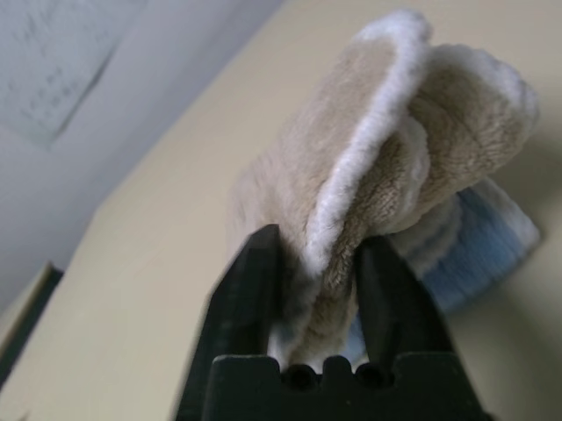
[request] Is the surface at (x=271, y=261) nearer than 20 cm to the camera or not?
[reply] Yes.
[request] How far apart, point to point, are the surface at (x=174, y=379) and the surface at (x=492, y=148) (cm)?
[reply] 32.8 cm.
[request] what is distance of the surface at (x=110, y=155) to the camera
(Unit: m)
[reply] 1.273 m.
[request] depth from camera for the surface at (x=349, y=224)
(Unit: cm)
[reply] 11.1 cm.
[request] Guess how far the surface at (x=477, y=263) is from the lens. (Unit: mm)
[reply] 159 mm.
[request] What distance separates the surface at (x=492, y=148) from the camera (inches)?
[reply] 4.5 in.
